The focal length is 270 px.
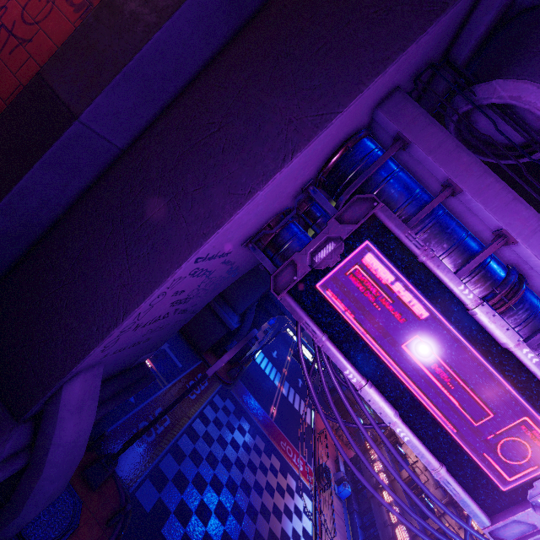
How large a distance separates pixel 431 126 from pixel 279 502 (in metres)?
22.5

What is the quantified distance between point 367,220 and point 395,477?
6.54 meters

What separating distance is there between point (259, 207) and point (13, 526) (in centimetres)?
917

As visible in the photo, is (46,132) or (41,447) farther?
(41,447)

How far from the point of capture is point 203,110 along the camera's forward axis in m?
5.54

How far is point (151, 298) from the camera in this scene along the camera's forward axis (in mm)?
5652

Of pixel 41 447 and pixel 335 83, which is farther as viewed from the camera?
pixel 41 447

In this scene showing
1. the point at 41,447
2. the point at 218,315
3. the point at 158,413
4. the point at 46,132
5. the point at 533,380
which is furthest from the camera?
the point at 218,315

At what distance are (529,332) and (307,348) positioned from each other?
62.1 feet

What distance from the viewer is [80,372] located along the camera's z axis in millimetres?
6191

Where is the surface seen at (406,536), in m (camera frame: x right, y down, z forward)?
(8.89, 17.36, 17.61)

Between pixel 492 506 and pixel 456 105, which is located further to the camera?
pixel 456 105

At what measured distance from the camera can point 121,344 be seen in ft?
22.1

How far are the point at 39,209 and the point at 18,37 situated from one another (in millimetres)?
3320

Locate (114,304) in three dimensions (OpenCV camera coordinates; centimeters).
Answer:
(-329, 72, 571)

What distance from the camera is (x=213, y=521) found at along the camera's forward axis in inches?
525

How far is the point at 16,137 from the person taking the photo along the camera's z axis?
4.80 metres

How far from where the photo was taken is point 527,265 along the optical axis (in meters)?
6.02

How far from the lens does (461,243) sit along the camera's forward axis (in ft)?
19.9

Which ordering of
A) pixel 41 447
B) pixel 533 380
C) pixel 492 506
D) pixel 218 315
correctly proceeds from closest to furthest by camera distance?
pixel 533 380 → pixel 492 506 → pixel 41 447 → pixel 218 315

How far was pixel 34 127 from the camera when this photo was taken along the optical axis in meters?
4.75

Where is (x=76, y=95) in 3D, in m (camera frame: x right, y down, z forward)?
(-3.33, -2.99, 4.64)

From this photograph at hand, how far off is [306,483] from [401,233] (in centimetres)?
2479
